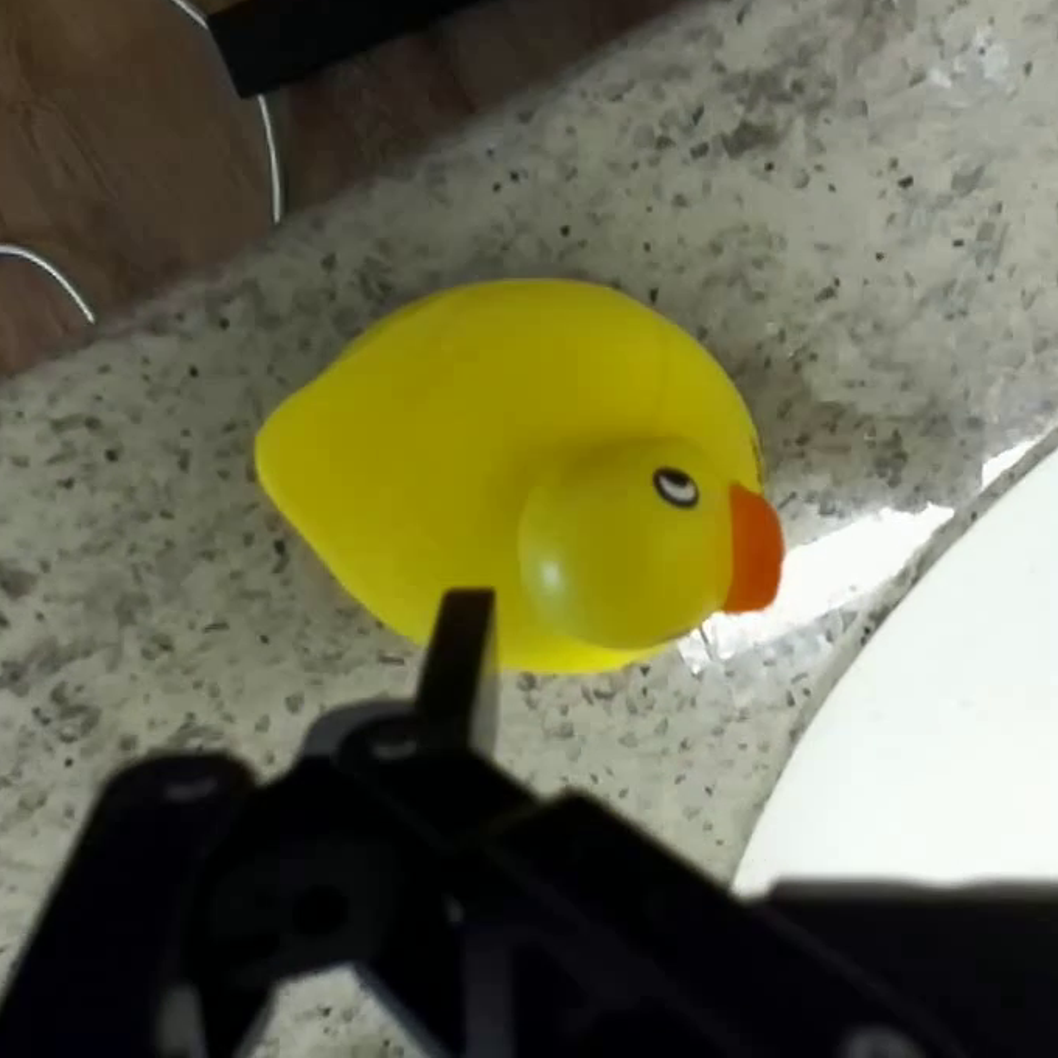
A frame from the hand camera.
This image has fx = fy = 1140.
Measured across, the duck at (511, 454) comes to 8 centimetres.
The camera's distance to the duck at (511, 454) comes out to 19 centimetres.
